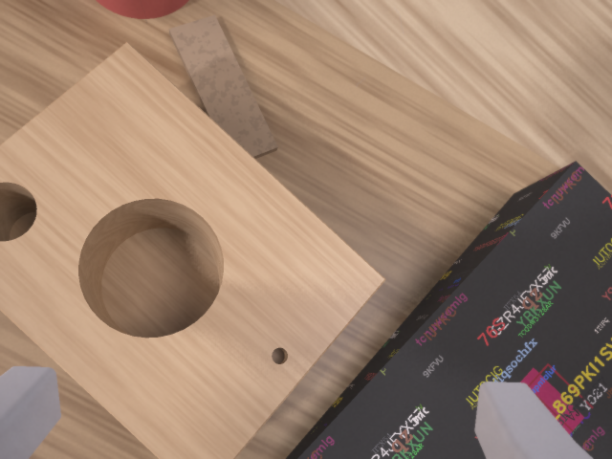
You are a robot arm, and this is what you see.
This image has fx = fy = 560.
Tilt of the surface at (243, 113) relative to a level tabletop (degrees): 0
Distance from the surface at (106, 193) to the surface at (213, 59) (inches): 3.4
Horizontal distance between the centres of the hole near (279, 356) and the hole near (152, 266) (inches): 1.7
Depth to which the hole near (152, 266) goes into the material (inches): 1.5
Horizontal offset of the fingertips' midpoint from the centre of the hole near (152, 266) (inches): 1.7
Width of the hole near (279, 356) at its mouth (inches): 0.2
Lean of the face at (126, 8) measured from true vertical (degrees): 4
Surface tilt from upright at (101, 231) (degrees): 0
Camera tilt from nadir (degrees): 17
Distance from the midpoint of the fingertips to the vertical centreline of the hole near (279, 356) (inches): 0.5
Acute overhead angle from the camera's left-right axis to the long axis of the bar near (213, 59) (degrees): 64
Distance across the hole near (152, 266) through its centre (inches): 1.5
